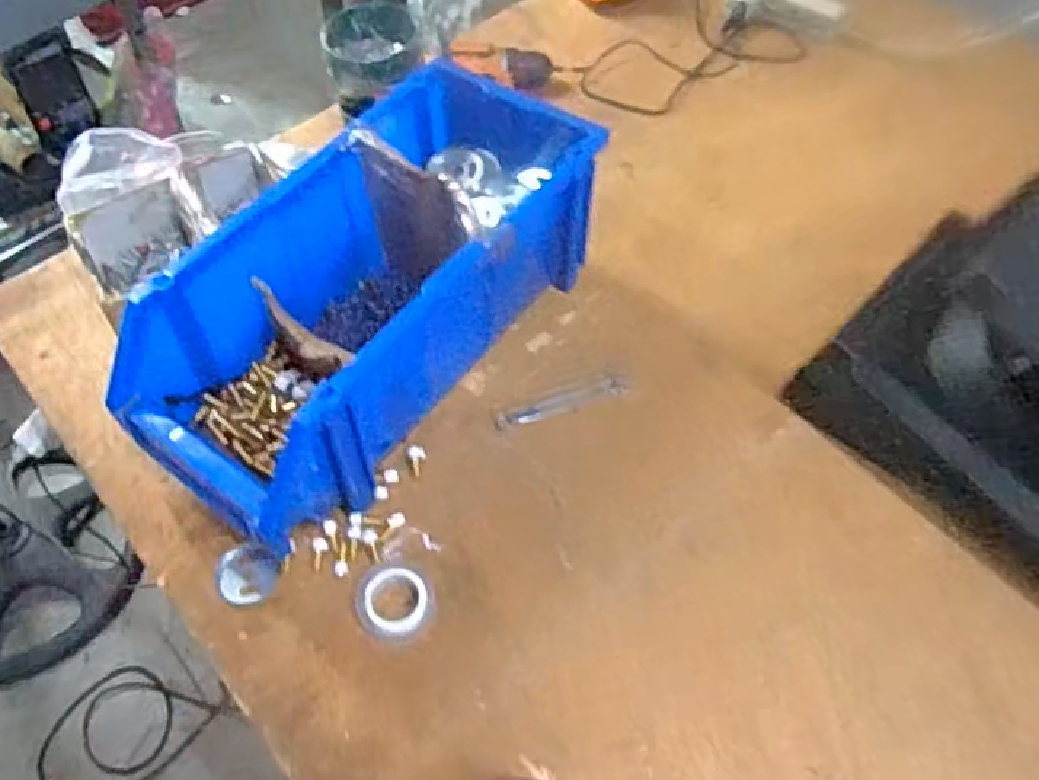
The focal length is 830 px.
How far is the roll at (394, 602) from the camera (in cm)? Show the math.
Edge pixels: (354, 603), (434, 602)
Real span ≈ 6.4 cm
Apparent span = √((434 − 354)² + (603 − 602)²) = 80 px
Distance = focal length × real span ÷ apparent span = 830 × 6.4 ÷ 80 = 66.4 cm
